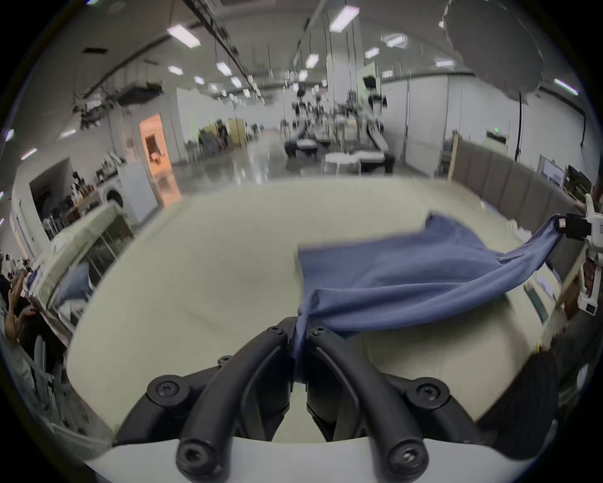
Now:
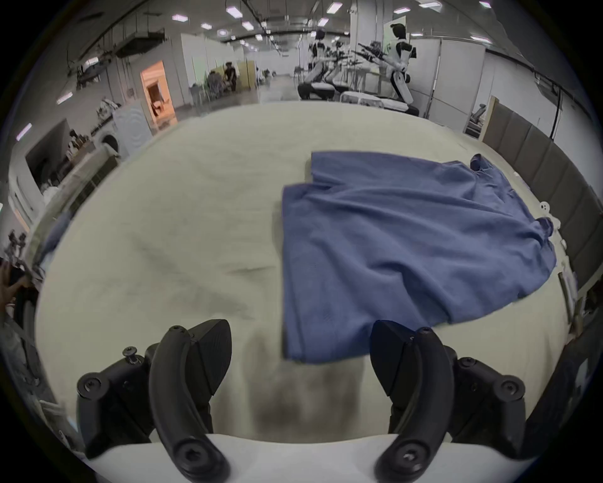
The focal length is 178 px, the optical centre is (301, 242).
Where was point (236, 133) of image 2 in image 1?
[240, 228]
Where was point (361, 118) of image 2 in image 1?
[332, 202]
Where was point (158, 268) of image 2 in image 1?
[213, 330]
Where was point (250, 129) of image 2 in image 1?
[249, 224]
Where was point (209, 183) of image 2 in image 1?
[232, 278]
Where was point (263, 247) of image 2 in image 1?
[269, 319]
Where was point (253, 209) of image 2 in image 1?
[262, 298]
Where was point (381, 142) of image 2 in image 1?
[341, 231]
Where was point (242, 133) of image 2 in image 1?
[244, 229]
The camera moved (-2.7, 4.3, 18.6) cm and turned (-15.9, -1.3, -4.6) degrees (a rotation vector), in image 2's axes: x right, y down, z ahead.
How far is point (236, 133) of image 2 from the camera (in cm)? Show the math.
Match in image 1: (240, 228)
Lens distortion: too large to triangulate
Depth ≈ 36.2 cm
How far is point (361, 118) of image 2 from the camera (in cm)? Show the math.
Match in image 1: (332, 202)
Lens distortion: too large to triangulate
Depth ≈ 44.6 cm
